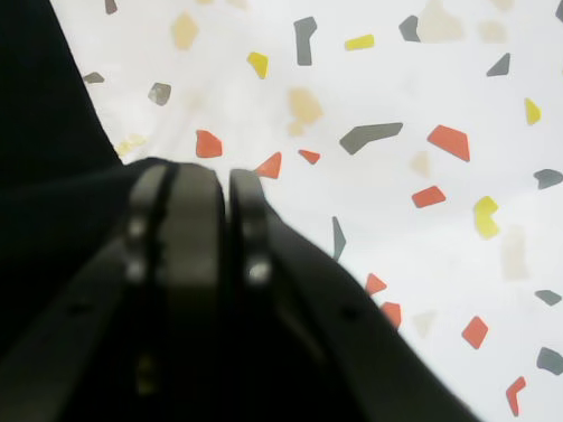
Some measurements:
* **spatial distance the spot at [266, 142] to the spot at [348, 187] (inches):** 1.1
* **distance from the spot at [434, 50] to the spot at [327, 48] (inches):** 1.3
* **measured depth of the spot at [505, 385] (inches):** 7.6
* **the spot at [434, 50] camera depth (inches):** 8.0
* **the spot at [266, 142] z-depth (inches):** 7.4
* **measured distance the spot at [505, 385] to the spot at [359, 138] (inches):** 3.5
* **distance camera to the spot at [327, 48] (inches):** 7.7
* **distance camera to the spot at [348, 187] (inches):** 7.6
